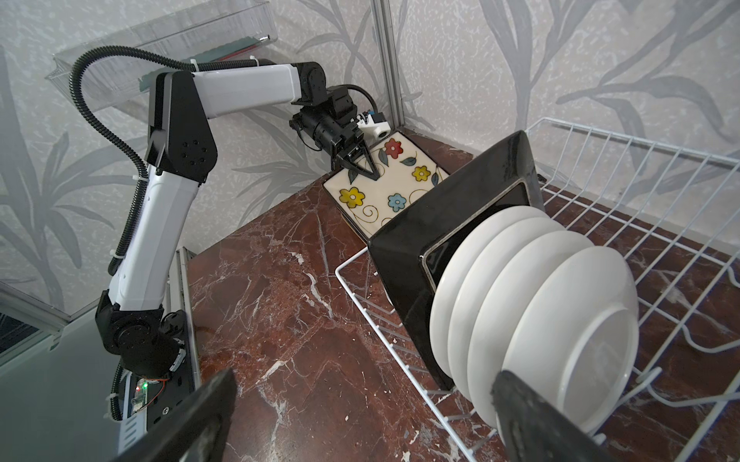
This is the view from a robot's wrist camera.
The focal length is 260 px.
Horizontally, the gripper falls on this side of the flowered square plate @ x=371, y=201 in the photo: left
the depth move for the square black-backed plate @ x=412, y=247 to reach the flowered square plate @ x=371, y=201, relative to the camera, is farther
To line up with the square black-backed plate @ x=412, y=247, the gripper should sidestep right.
